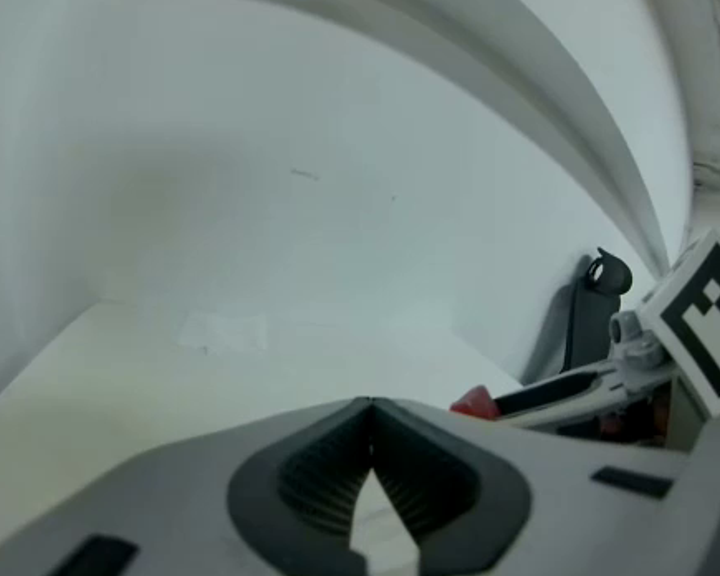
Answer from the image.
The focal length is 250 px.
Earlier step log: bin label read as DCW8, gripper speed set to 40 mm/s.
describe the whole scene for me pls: A gripper with dark ribbed fingers is in the foreground, facing a mostly empty pale surface with a white wall behind it. On the right there's a grey and black mechanism with a red tip, a black upright object, and a board with a black and white square pattern.
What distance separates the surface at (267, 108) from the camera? I'd say 325 millimetres.
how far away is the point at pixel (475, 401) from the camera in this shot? Roughly 170 millimetres from the viewpoint.
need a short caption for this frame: Wrist view of a dark-fingered gripper over a bare white work area, with some hardware off to the right.
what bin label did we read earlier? DCW8
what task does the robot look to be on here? No clear task is visible, since the gripper is just facing a mostly empty surface and doesn't appear to be holding anything.
